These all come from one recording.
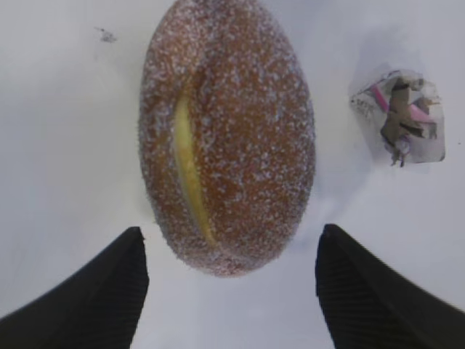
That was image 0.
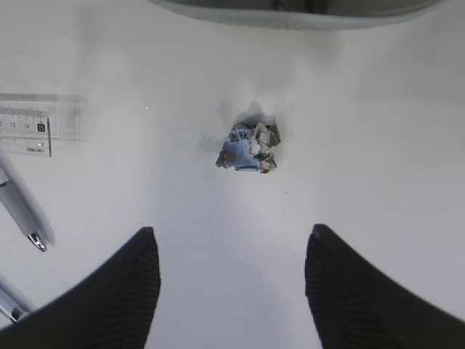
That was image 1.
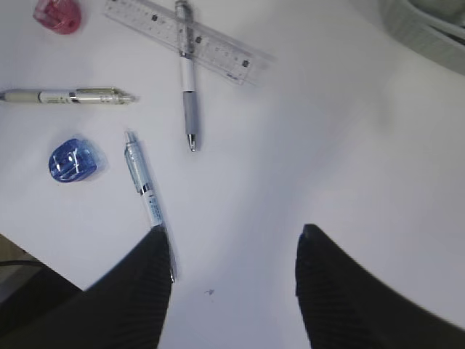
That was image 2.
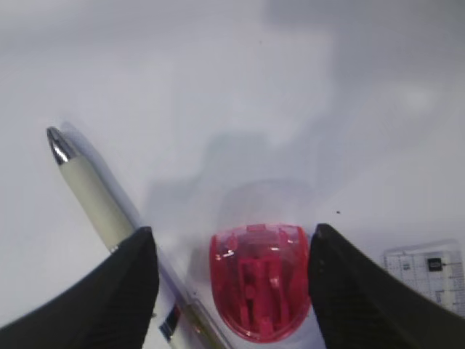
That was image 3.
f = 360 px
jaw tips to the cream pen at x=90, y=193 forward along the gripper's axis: 2 cm.
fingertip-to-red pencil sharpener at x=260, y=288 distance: 3 cm.
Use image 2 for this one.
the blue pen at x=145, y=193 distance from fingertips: 23 cm.
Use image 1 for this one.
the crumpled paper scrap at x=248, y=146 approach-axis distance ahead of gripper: 11 cm.
